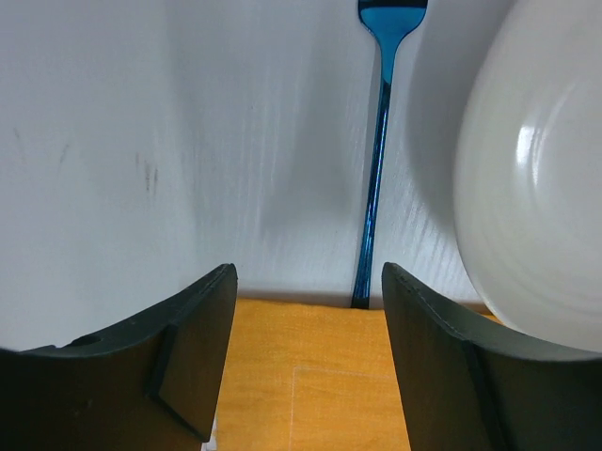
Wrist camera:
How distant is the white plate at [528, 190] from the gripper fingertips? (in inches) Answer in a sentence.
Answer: Measured from the fingertips, the white plate at [528, 190] is 3.8 in away.
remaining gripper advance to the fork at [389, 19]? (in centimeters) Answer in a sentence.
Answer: Projected onto the approach axis, the distance from the fingertips to the fork at [389, 19] comes to 5.3 cm.
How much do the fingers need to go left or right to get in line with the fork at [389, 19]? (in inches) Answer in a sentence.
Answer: The sideways correction needed to align the end effector with the fork at [389, 19] is 1.1 in to the right.
